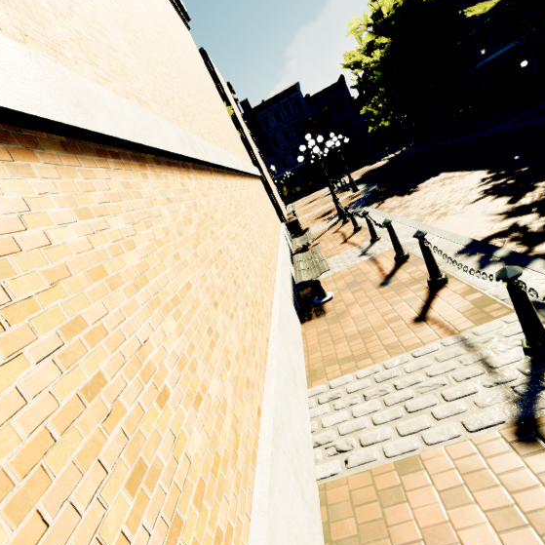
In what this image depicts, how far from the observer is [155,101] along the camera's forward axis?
3.42m

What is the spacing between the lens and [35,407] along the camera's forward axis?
0.91 meters

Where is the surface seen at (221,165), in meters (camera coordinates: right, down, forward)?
(-0.86, -1.81, 5.13)

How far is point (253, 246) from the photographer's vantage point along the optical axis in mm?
5332

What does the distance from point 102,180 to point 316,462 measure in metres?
2.92

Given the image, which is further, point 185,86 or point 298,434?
point 185,86

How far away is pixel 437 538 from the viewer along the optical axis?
82.8 inches

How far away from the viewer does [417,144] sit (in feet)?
96.2

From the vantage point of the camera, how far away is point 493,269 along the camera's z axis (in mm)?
4551

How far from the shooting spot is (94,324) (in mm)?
1253

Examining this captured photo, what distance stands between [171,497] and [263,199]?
1025 cm

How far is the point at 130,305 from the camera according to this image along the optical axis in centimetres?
152

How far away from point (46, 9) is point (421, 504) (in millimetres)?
4241

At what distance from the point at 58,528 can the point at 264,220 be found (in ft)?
25.8

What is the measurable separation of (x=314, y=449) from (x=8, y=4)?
3955 mm

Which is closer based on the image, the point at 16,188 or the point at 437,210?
the point at 16,188

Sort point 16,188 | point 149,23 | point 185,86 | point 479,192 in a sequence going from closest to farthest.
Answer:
point 16,188 → point 149,23 → point 185,86 → point 479,192

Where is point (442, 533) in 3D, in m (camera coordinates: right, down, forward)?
(1.08, 1.67, 2.11)

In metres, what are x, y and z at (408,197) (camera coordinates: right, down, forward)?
(5.04, -2.81, 11.73)

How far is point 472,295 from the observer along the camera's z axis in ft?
13.9

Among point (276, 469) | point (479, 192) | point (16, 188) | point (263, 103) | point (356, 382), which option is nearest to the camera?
point (16, 188)

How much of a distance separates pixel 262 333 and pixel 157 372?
2.09 meters

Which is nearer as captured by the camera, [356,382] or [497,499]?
[497,499]
